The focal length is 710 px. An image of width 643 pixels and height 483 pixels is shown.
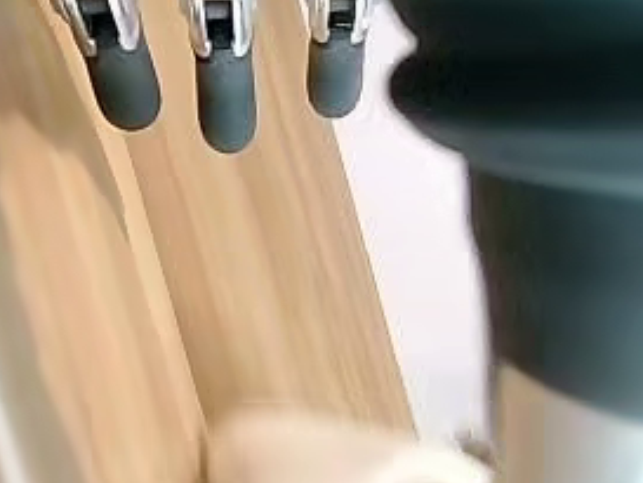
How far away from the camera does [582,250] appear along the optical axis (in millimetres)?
56

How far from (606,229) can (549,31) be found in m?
0.015

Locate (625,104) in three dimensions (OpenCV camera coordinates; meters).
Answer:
(0.020, -0.009, 0.048)

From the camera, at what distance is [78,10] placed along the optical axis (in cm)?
11.5

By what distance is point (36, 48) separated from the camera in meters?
0.110

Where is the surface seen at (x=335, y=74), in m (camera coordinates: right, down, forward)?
(0.003, -0.038, 0.161)

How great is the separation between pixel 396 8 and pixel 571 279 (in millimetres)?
26

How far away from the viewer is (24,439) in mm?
62

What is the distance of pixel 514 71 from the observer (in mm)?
53

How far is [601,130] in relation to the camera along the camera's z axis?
0.160 ft

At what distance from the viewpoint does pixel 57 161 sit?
0.331ft

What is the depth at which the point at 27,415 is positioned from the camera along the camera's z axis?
6.3 centimetres

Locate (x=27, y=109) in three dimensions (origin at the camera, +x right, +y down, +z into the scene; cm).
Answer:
(-3.8, -1.7, 8.9)

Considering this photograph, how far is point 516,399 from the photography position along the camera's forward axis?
6.8 centimetres
